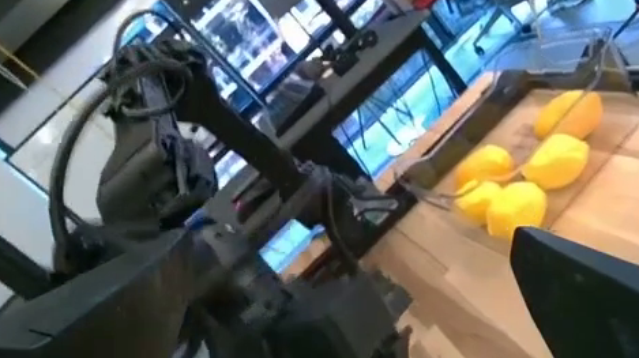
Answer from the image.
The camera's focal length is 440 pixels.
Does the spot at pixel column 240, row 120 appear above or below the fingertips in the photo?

In the photo, the spot at pixel column 240, row 120 is above the fingertips.

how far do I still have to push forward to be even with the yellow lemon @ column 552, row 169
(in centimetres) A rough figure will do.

Something like 35 cm.

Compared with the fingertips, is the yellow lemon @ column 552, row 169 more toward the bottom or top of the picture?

The yellow lemon @ column 552, row 169 is nearer the top of the picture than the fingertips.

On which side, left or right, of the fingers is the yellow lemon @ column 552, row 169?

Confirmed: right.

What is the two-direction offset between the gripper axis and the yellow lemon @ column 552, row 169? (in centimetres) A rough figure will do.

The gripper should go 24 cm to the right and 11 cm down.

